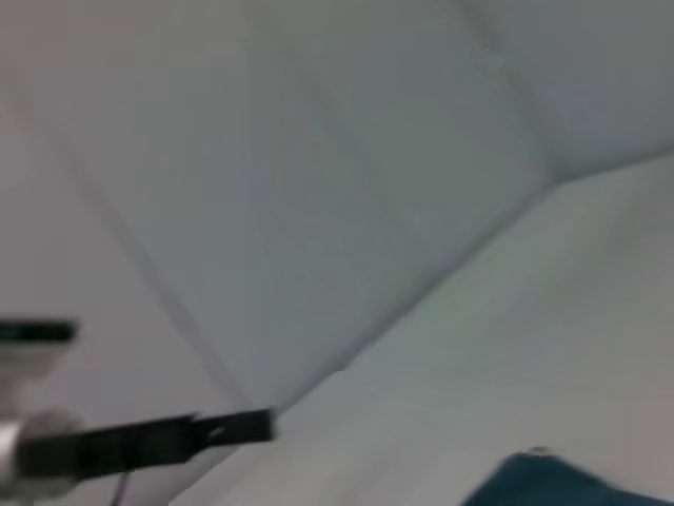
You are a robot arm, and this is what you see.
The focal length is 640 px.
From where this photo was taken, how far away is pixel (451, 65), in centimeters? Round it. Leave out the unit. 113
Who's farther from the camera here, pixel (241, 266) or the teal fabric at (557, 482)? pixel (241, 266)
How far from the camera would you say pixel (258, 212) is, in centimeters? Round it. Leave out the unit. 94
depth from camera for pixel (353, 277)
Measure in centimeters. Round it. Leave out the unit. 100
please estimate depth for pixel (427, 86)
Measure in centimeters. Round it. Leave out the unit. 110
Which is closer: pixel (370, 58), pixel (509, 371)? pixel (509, 371)
